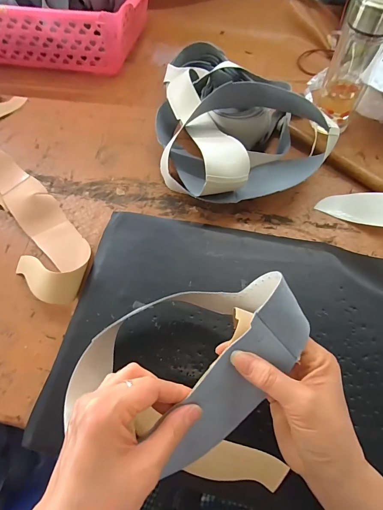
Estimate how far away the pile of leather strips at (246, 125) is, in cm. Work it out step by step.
Opposite edges: (155, 129), (339, 129)
True size ≈ 30.8 cm
Size in pixels = 339 − 155 = 184 px
Focal length ≈ 310 px
Depth = focal length × true size ÷ size in pixels = 310 × 30.8 ÷ 184 = 51.9 cm
